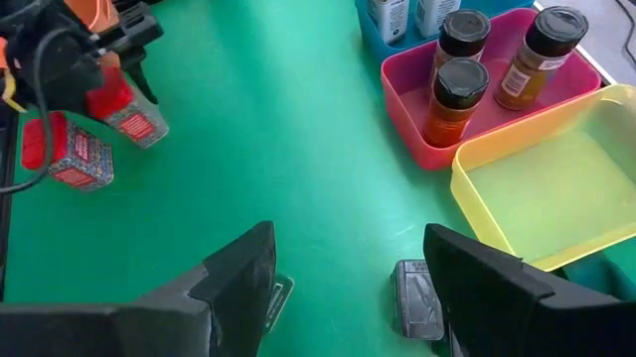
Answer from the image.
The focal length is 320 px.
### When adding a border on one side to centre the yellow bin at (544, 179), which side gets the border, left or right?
Right

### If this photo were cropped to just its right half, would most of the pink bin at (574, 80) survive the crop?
Yes

